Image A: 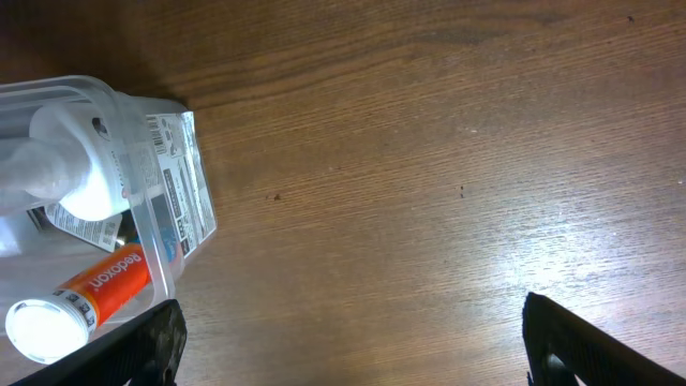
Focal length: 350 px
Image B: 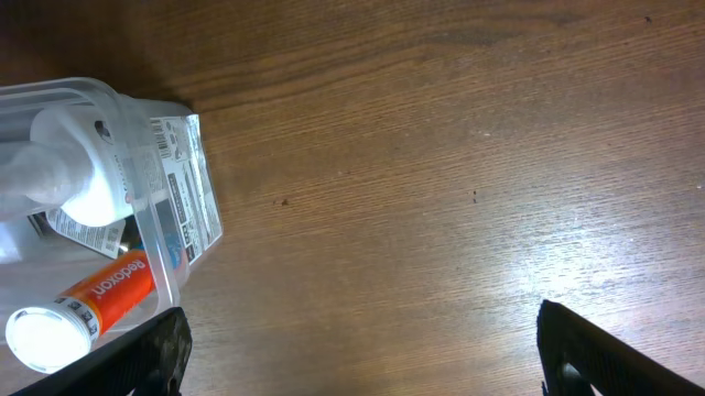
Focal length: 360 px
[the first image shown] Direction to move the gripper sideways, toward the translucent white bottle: left.
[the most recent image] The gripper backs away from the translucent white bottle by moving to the right.
